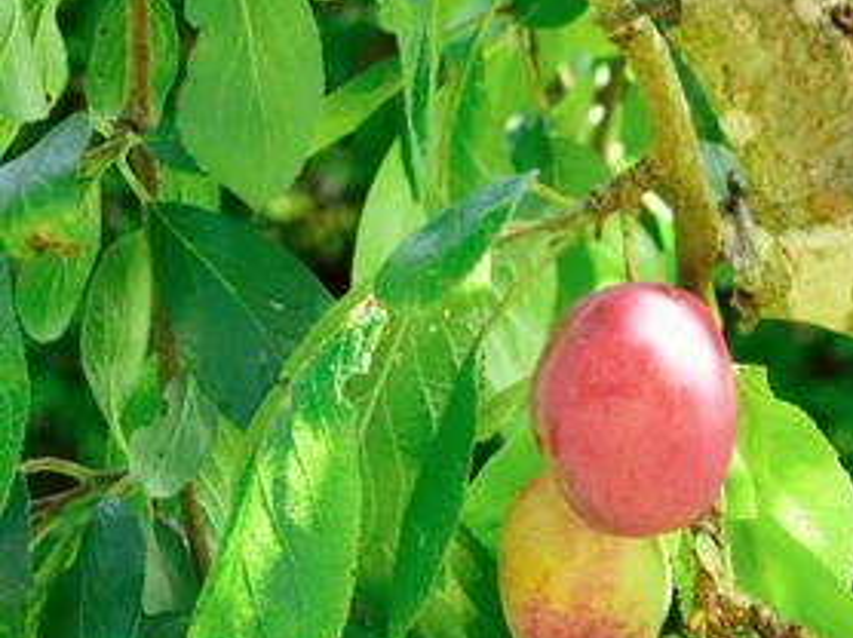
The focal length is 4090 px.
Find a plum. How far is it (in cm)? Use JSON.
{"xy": [636, 409], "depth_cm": 77.9}
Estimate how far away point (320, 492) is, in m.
0.80
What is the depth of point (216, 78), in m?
0.97
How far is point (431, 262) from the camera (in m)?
0.79
